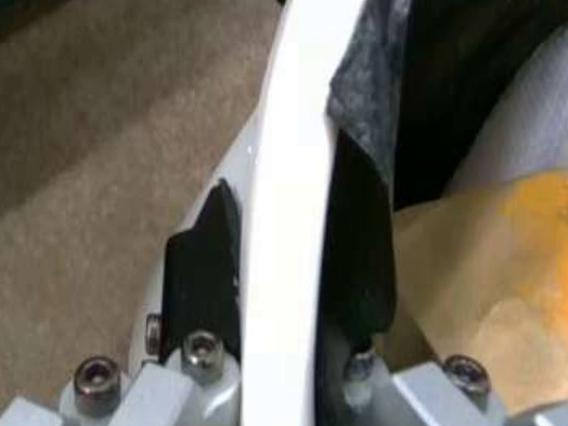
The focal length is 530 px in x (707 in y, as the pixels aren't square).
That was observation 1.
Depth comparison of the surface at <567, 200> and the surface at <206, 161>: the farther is the surface at <206, 161>.
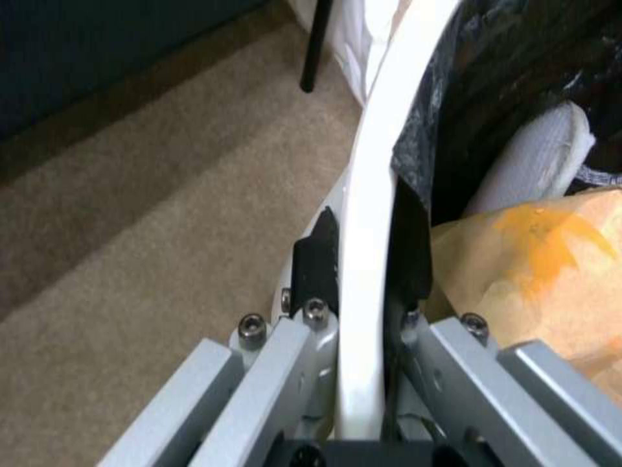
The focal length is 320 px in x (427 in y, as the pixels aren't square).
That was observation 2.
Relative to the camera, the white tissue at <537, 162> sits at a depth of 17.3 cm.
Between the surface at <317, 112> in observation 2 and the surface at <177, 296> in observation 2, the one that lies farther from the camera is the surface at <317, 112> in observation 2.
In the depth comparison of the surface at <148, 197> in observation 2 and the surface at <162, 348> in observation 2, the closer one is the surface at <162, 348> in observation 2.
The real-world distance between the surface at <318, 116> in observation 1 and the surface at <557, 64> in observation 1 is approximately 14.3 cm.
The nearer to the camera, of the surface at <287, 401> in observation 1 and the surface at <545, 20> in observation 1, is the surface at <287, 401> in observation 1.
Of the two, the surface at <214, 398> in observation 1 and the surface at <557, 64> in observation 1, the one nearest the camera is the surface at <214, 398> in observation 1.
